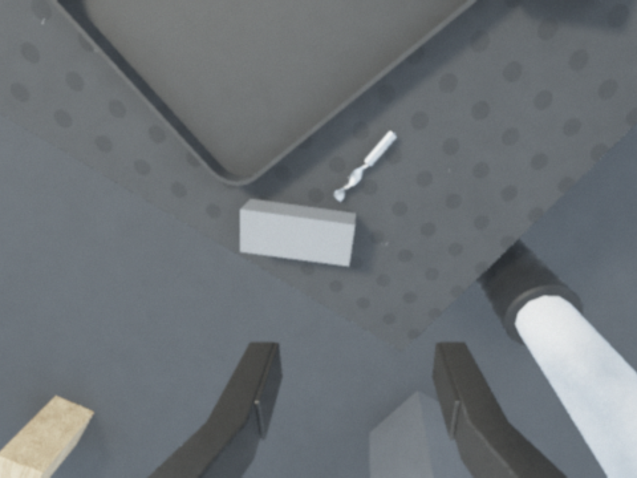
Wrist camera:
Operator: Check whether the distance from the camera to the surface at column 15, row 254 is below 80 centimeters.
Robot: no
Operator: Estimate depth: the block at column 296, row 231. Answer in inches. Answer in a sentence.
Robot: The camera sees the block at column 296, row 231 at a depth of 13.1 inches.
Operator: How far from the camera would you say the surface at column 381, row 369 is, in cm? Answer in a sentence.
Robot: The z-distance from the camera to the surface at column 381, row 369 is 148.7 centimeters.
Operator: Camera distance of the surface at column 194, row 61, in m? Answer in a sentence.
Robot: The camera sees the surface at column 194, row 61 at a depth of 0.311 meters.
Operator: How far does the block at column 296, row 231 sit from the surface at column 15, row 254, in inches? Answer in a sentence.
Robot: The surface at column 15, row 254 and the block at column 296, row 231 are 63.7 inches apart.
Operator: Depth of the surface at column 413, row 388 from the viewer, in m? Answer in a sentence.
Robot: From the lens, the surface at column 413, row 388 is about 1.512 meters away.
